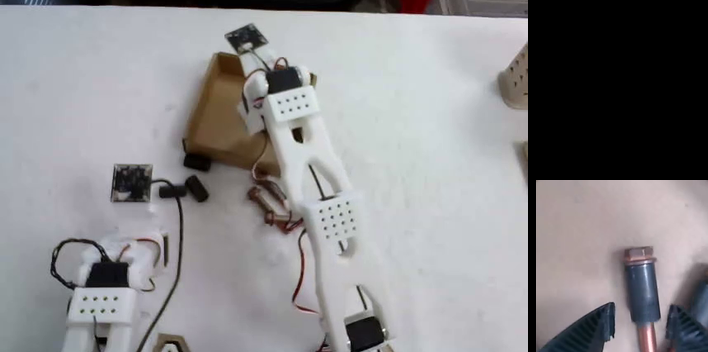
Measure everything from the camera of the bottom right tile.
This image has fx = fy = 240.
**What is the depth value of the black sleeve near (641, 293)? Tell me briefly.**
I'd say 6 in.

**Between the black sleeve near (641, 293) and the cardboard box near (561, 239), how far is it? Tell me briefly.**
About 2 in.

**How far do you reckon the point at (703, 342) is from the point at (575, 184)? Tell me briefly.**
4 in or so.

